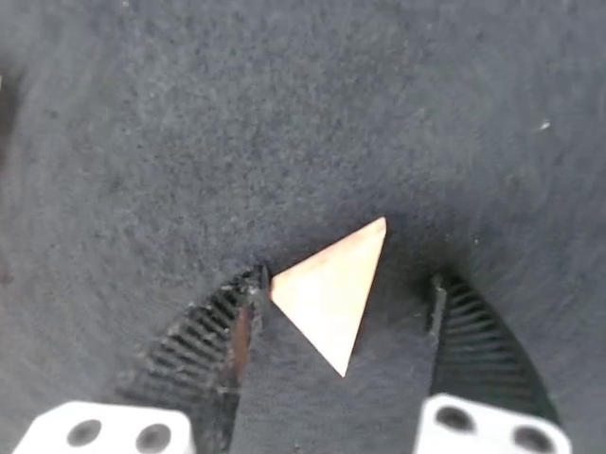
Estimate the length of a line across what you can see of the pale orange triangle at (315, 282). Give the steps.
Real span: about 2.5 cm
Edges: (281, 272), (367, 298)
Apparent span = sqrt((367 - 281)^2 + (298 - 272)^2) = 90 px
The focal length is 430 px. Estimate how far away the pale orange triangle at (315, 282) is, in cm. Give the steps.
Distance from the camera = focal length * real span / apparent span = 430 * 2.5 / 90 = 11.9 cm
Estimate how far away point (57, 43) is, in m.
0.090
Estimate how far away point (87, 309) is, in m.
0.120
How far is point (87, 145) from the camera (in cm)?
9.9
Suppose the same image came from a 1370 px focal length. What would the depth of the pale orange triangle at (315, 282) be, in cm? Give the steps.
Distance from the camera = focal length * real span / apparent span = 1370 * 2.5 / 90 = 38.1 cm
